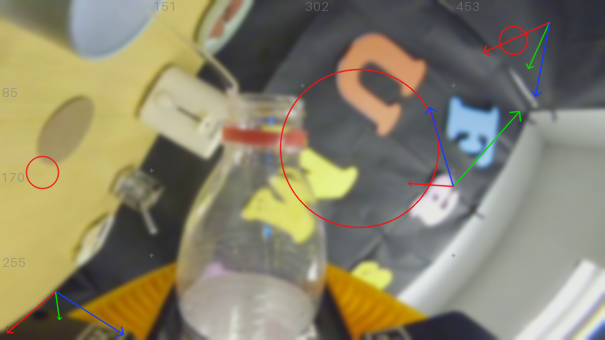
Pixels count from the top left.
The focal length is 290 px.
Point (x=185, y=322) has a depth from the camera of 10 centimetres.
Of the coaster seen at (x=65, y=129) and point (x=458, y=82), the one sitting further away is point (x=458, y=82).
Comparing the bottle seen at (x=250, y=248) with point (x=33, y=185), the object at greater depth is point (x=33, y=185).
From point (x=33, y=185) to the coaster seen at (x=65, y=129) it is 10 centimetres.
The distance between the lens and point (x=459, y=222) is 126 centimetres.
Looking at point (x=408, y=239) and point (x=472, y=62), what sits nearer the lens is point (x=472, y=62).
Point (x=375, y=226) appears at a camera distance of 111 centimetres.
